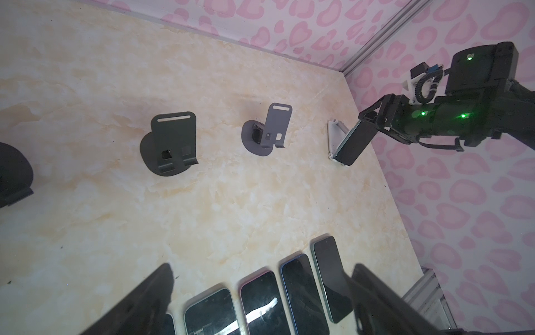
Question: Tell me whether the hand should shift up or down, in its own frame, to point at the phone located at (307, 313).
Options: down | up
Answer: down

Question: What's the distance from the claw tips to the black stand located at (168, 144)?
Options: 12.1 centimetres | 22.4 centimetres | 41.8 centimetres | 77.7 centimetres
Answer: 22.4 centimetres

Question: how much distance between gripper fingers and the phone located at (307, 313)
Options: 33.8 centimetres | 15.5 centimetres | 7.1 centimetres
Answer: 33.8 centimetres

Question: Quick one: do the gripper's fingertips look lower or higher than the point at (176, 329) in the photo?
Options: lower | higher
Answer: higher

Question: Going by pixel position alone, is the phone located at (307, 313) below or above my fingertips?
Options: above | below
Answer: below

